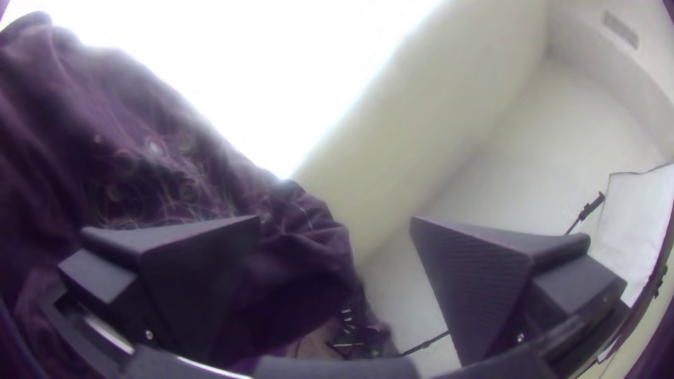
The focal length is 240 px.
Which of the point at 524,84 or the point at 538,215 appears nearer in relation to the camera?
the point at 538,215

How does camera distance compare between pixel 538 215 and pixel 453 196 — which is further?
pixel 453 196

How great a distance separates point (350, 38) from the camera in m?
0.46

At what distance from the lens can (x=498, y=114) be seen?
1.01 metres

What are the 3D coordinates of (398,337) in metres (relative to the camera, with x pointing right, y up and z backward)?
(0.365, -1.062, -1.134)

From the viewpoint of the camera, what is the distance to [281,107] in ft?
1.62

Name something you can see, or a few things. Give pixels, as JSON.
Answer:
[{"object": "dark cloth", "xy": [294, 273]}]

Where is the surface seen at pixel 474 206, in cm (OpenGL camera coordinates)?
(71.0, -23.7, -109.0)

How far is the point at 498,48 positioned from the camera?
695 mm

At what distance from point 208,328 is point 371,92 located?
58.9 cm

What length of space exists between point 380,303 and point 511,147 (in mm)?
1183

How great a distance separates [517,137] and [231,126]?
1279mm

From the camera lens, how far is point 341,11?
15.93 inches

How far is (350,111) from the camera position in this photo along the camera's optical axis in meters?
0.60

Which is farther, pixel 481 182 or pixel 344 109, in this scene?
pixel 481 182

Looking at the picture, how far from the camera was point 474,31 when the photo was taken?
1.965 feet

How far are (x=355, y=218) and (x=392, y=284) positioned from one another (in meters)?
0.65

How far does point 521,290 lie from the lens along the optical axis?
3.8 cm
